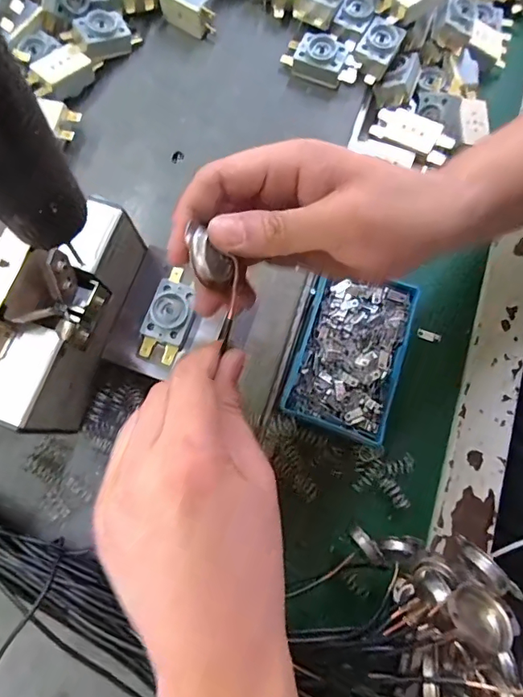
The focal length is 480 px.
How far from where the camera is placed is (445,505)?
13.25 inches

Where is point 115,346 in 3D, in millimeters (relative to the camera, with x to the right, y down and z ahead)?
(-91, -2, 293)

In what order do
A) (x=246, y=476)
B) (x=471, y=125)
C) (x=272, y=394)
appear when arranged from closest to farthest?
(x=246, y=476), (x=272, y=394), (x=471, y=125)

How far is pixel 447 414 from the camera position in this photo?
0.359 meters

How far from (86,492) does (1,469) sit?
0.195 feet

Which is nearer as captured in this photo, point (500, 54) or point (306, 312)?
point (306, 312)

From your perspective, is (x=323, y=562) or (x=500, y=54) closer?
(x=323, y=562)

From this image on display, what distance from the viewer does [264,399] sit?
12.51 inches

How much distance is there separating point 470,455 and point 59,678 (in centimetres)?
28.9

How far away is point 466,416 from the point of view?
347 mm

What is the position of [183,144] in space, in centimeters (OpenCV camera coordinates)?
(-6.0, -15.5, 34.6)

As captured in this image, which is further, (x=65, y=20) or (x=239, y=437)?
(x=65, y=20)

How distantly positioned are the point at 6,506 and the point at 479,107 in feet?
1.447

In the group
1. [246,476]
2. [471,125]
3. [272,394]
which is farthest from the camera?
[471,125]

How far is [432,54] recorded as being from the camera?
1.214 feet

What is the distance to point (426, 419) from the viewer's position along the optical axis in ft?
1.175

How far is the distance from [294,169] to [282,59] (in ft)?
0.696

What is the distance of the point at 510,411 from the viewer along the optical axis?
349mm

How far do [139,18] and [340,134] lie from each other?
188 mm

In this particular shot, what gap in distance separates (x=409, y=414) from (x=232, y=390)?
0.604ft

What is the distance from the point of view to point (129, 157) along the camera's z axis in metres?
0.349

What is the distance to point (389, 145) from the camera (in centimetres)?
34.6

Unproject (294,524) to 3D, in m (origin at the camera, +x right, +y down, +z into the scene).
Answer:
(0.022, 0.118, 0.336)
